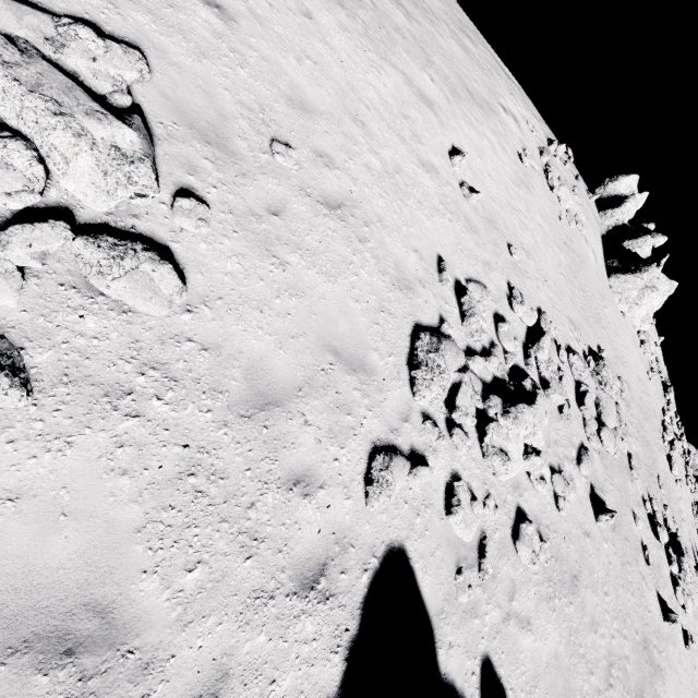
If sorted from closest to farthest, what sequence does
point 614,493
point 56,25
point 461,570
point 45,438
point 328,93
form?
point 45,438, point 56,25, point 461,570, point 328,93, point 614,493

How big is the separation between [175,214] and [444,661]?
7.39 metres

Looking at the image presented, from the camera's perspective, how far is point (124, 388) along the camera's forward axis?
11.8 ft

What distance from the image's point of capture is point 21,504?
9.44 feet

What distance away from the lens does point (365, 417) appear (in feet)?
18.4

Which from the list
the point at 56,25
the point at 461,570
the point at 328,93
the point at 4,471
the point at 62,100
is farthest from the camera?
the point at 328,93

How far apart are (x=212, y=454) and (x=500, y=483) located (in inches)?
247

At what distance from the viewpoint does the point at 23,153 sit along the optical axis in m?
3.46

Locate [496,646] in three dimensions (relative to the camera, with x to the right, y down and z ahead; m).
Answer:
(2.56, 5.15, 6.05)

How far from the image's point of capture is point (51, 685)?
2.67m

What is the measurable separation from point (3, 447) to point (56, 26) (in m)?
4.80

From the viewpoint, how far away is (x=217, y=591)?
357 cm

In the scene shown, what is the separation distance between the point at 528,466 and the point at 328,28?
11.7 m

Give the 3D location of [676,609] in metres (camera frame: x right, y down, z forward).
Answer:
(13.05, 10.36, 13.90)

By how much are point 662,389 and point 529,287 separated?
76.0 ft

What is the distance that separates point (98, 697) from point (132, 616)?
528mm

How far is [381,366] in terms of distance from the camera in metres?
6.20

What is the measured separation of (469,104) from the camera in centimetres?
1330

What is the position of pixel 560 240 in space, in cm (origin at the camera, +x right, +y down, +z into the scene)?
(969, -498, 1603)

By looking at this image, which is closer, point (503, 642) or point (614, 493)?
point (503, 642)

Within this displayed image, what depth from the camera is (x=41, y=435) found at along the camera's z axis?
3.09 m

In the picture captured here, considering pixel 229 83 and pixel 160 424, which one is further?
pixel 229 83

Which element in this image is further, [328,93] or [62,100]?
[328,93]
